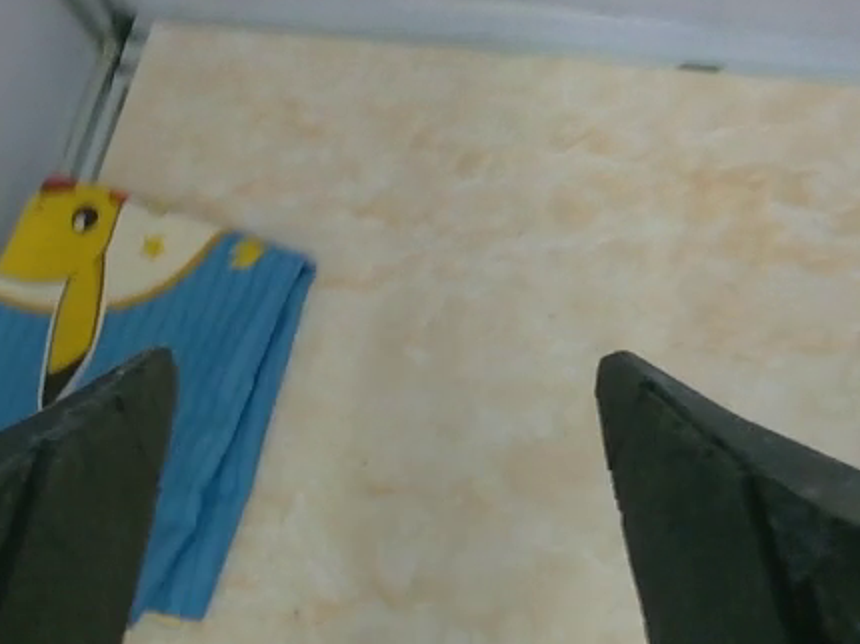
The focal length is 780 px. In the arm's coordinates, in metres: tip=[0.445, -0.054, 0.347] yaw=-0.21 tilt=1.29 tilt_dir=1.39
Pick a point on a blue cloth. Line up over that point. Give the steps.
Blue cloth: pixel (227, 319)
Spot straight below the gripper: (462, 536)
Error right in the picture ≈ -0.141 m
Error up in the picture ≈ 0.127 m
Picture right, in the arm's axes = (cos(yaw), sin(yaw)) = (cos(-0.21), sin(-0.21)) = (0.978, -0.208)
Picture up, in the arm's axes = (-sin(yaw), cos(yaw)) = (0.208, 0.978)
Move = error right * picture right + error up * picture up = -0.141 * (0.978, -0.208) + 0.127 * (0.208, 0.978) = (-0.111, 0.154) m
New position = tip + move = (0.445, -0.054) + (-0.111, 0.154) = (0.334, 0.100) m
Length of the move = sqrt((-0.111)^2 + 0.154^2) = 0.190 m
Lined up before moving (within 0.02 m)? 0.190 >= 0.02, so no
